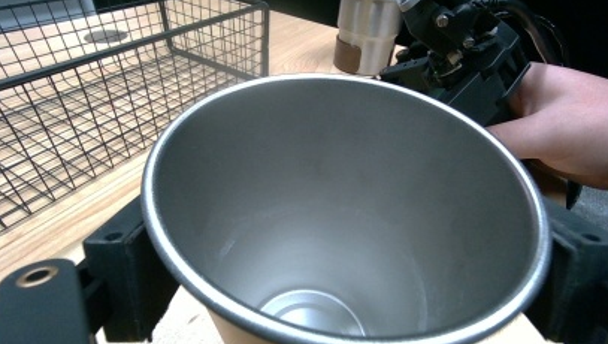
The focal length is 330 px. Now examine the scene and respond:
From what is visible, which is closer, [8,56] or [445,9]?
[445,9]

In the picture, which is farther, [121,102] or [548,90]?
[121,102]

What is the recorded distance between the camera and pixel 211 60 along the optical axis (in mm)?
371

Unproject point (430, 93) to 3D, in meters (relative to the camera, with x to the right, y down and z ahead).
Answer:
(0.082, -0.051, 0.210)

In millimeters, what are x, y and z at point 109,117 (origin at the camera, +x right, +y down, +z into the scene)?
(-164, -46, 270)

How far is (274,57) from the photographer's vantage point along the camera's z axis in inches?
15.57

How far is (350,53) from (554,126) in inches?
9.36

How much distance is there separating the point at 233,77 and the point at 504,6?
251 millimetres

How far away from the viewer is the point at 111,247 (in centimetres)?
6.0

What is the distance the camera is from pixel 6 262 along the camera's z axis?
0.549 ft

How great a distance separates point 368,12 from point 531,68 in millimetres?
189

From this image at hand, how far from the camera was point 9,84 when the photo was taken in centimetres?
15.2

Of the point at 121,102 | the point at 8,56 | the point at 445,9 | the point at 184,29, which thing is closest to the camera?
the point at 445,9

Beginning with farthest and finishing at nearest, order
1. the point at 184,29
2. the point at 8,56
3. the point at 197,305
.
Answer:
1. the point at 8,56
2. the point at 184,29
3. the point at 197,305

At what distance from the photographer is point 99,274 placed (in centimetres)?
6.2

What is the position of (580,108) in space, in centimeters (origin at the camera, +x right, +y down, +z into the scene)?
(15.0, -3.4, 17.6)

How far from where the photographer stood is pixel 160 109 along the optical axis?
28.6 centimetres

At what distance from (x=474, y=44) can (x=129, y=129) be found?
254 millimetres

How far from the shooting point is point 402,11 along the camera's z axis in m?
0.182

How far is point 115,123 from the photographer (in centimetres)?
26.6

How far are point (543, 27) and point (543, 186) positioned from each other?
0.115 metres

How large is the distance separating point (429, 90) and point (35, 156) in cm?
28.0

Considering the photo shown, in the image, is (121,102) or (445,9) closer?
(445,9)
